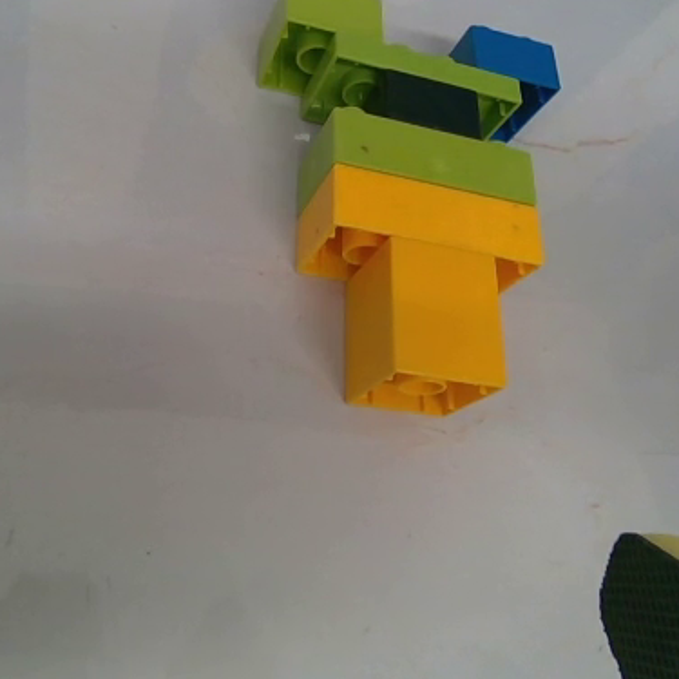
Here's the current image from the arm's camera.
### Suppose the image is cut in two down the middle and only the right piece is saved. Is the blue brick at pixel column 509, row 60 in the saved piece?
yes

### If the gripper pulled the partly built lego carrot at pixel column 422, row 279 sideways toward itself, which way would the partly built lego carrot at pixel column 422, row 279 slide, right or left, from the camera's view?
left

